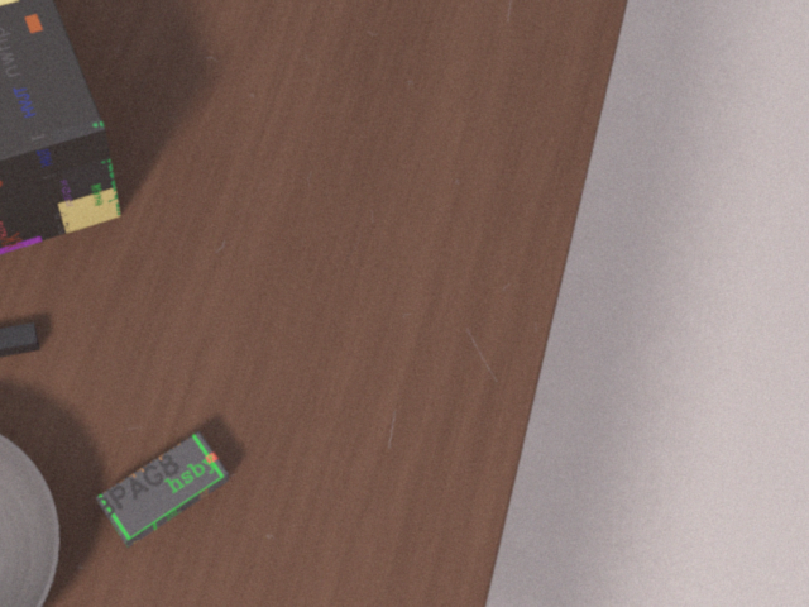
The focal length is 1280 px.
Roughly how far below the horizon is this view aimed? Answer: Approximately 68 deg.
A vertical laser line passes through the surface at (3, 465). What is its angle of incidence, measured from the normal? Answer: Approximately 51 deg.
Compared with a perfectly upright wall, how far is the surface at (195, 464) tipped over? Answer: Approximately 90 deg.
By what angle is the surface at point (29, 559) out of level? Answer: Approximately 41 deg.
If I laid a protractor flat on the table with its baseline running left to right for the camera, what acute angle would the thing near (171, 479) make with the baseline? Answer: Approximately 36 deg.
